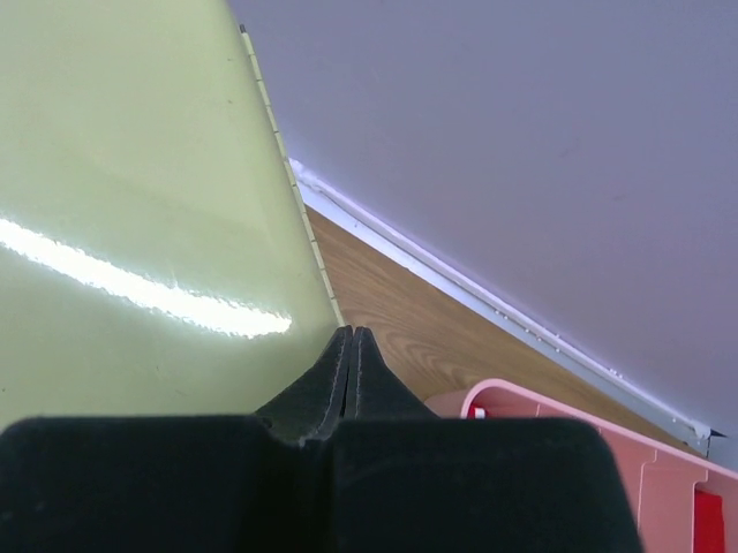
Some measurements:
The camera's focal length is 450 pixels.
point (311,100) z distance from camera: 31.2cm.
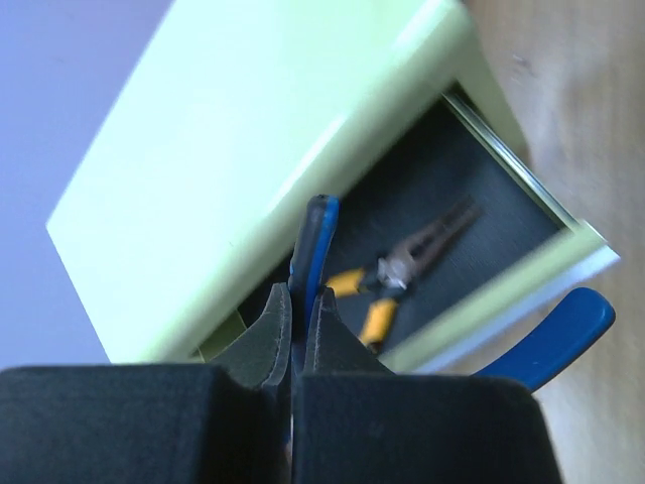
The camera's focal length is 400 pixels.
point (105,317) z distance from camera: 25.3cm.
